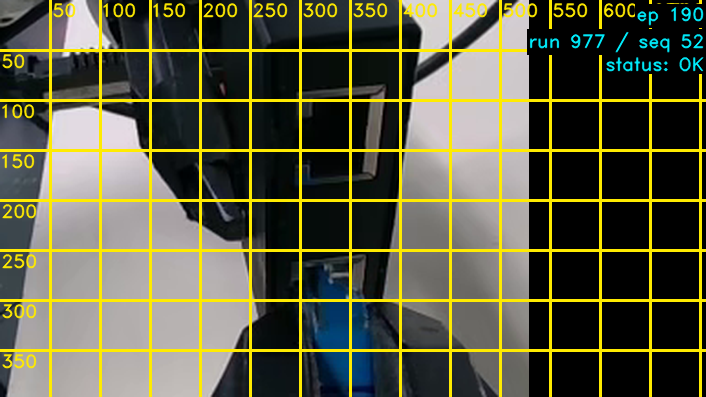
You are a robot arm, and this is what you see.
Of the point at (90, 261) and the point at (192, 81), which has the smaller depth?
The point at (192, 81)
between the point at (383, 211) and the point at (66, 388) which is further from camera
The point at (66, 388)
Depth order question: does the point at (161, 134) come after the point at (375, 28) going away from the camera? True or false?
True
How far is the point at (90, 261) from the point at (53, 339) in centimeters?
4.9 centimetres
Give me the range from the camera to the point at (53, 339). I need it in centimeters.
31.6 centimetres
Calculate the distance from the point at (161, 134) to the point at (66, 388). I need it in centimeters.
20.1 centimetres
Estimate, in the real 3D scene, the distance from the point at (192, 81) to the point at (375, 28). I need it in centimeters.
4.5 centimetres
